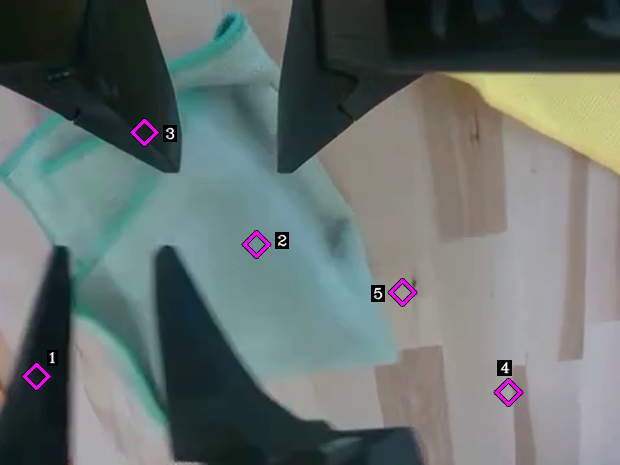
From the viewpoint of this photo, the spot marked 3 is 7.8 cm away.
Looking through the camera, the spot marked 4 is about 30.3 cm away.
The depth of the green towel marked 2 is 23.8 cm.
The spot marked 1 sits 9.6 cm from the camera.
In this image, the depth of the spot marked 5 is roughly 27.3 cm.
